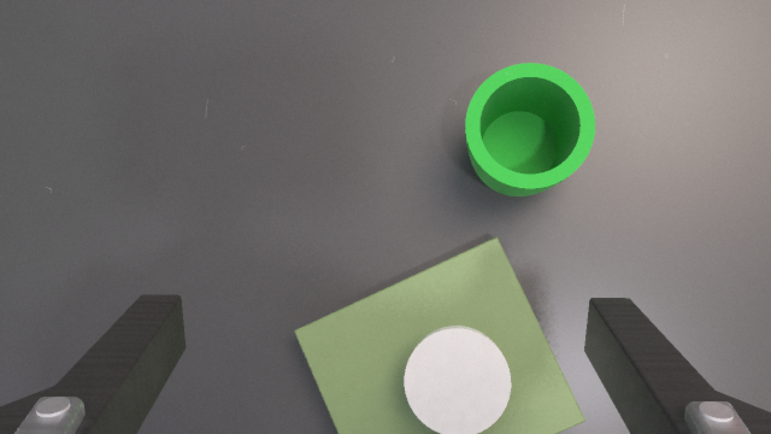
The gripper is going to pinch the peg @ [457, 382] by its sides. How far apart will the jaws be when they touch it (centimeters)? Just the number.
3.3
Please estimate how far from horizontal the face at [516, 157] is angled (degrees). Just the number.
0
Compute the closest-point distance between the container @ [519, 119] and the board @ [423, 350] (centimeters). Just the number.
1.5
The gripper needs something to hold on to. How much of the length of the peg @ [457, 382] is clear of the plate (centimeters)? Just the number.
1.5
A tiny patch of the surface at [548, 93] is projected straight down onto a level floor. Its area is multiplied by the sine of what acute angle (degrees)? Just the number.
2
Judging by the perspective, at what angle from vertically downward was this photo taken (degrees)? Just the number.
8
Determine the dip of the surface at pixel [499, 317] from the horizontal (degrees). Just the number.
0
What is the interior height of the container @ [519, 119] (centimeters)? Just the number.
3.4
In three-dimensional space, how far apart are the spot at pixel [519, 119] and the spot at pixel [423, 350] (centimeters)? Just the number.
8.9
